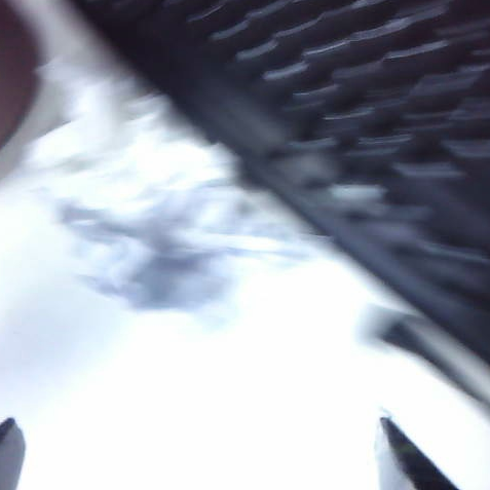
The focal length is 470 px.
Is the keyboard seen at (x=389, y=132) located at the right of the gripper, in this picture? Yes
How far is the keyboard seen at (x=389, y=132) in front of your fingers, counting only the direction they point? Roughly is fine. Write numbers in words. Thirteen centimetres
up or down in the cam view to aim at the keyboard seen at (x=389, y=132) Up
